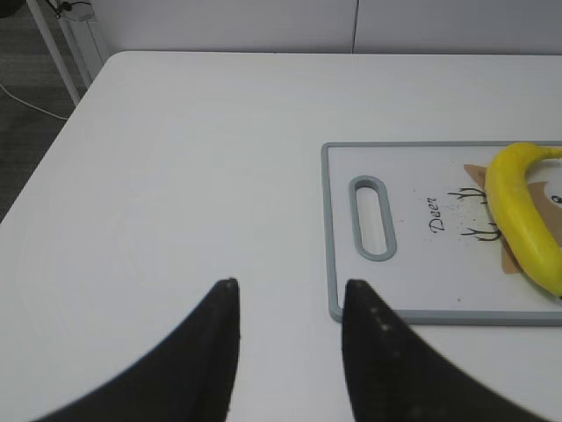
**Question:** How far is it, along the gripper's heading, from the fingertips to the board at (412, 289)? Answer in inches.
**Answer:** 9.0 inches from the fingertips.

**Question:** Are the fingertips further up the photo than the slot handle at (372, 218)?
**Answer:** No.

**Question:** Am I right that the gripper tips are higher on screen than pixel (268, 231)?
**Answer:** No.

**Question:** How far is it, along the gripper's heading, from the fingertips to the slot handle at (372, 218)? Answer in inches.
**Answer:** 11.9 inches from the fingertips.

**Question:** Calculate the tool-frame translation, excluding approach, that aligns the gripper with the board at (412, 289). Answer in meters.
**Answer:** The sideways and vertical offset from the gripper's axis to the board at (412, 289) is 0.110 meters to the right and 0.136 meters down.

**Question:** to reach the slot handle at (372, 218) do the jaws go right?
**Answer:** yes

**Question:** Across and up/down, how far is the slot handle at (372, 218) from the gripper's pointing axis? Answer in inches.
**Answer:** It's 3.4 inches to the right and 3.9 inches down.

